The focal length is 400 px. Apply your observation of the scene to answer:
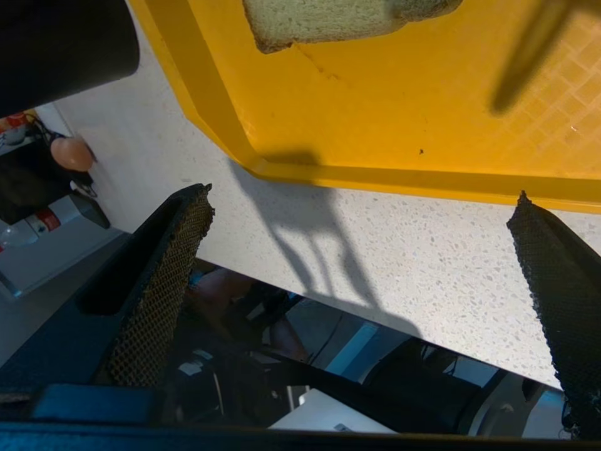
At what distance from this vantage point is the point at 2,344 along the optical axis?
2.02 m

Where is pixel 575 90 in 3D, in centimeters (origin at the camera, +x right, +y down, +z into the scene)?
(11.2, -5.5, 15.8)

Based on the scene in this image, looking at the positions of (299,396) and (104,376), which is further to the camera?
(299,396)

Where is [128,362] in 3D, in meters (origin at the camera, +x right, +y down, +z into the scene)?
(-0.032, 0.026, 0.077)

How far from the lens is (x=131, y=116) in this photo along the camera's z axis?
1.690 feet

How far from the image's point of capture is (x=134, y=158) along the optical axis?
0.59 meters

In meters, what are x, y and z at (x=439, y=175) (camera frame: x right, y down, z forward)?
(0.080, -0.029, 0.229)

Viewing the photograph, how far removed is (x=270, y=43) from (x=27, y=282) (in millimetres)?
2129

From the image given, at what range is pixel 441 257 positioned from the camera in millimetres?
275

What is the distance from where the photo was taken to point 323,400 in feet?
1.51

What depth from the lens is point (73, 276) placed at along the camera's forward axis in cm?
208.7

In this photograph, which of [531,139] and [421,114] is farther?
[421,114]

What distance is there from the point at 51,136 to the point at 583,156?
0.89 metres

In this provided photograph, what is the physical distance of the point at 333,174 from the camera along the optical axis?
28.9cm

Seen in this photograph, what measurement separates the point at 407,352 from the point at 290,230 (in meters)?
0.26

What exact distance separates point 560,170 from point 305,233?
23.7cm

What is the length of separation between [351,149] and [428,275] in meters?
0.11

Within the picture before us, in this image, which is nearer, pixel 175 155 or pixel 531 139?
pixel 531 139

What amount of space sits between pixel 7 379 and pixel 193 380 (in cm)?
61.2

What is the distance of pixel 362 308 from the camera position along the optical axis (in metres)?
0.39

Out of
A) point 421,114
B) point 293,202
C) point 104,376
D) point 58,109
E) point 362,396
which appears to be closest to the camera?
point 104,376

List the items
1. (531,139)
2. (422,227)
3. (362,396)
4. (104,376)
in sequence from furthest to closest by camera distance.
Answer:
(362,396) > (422,227) > (531,139) > (104,376)

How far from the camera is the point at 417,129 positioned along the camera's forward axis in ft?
0.74
